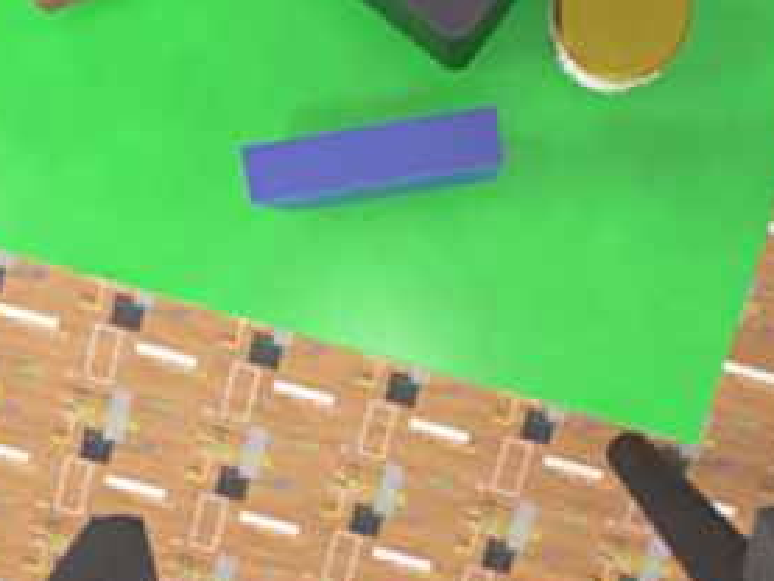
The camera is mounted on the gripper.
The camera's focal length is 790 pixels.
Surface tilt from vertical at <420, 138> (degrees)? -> 90°
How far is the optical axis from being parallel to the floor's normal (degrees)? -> 6°
